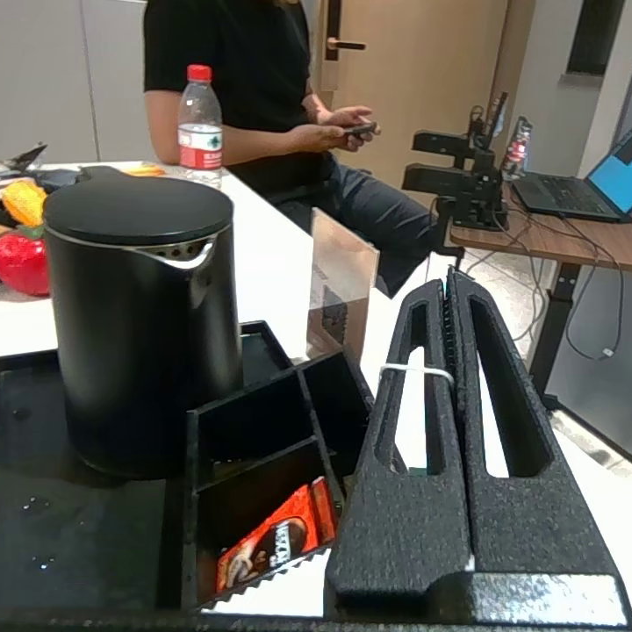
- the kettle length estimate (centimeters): 21.3
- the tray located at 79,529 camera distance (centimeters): 36.1
